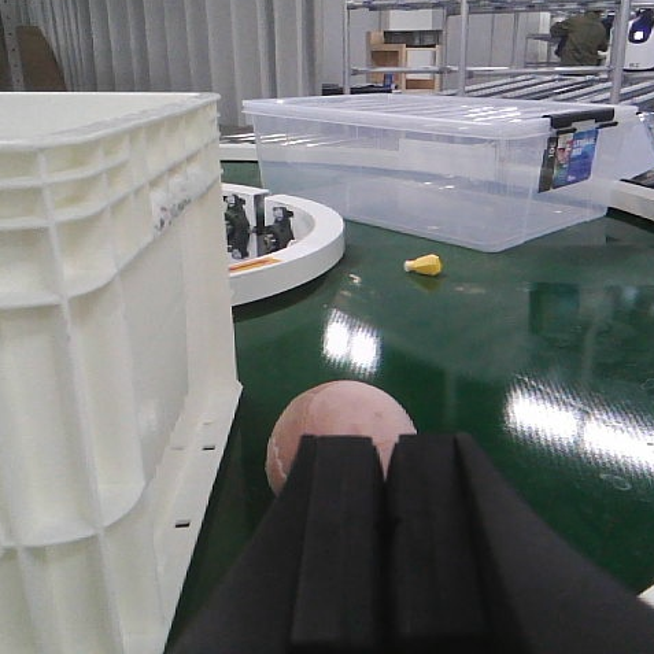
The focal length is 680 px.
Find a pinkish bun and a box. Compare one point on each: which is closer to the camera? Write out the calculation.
Pinkish bun: at (336, 421), depth ≈ 34.9 cm
Box: at (77, 354), depth ≈ 22.6 cm
Comparison: 22.6 < 34.9
Closer: box
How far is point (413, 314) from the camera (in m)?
0.702
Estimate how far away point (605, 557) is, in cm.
35.6
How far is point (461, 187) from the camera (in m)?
0.951
